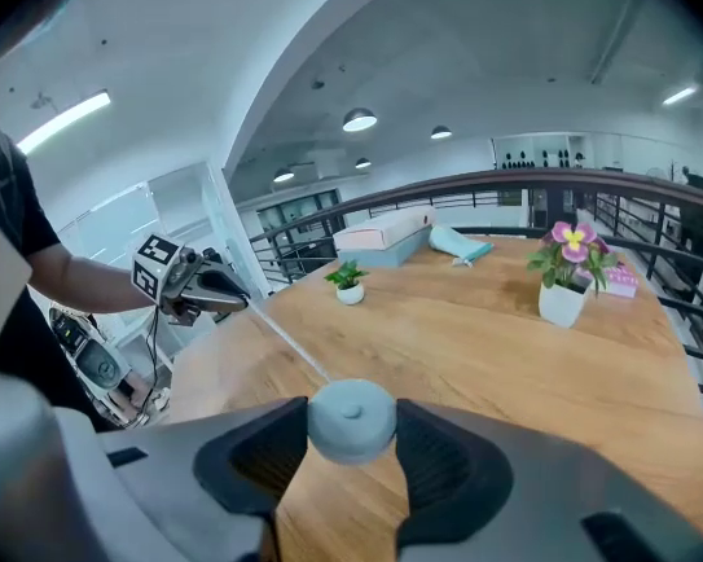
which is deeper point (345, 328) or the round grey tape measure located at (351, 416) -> point (345, 328)
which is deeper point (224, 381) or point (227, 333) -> point (227, 333)
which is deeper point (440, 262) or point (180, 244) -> point (440, 262)
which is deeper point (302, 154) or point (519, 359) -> point (302, 154)
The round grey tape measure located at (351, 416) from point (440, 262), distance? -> about 0.513 metres
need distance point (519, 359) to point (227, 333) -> about 0.647 metres
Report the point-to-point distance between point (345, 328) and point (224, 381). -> about 0.258 metres
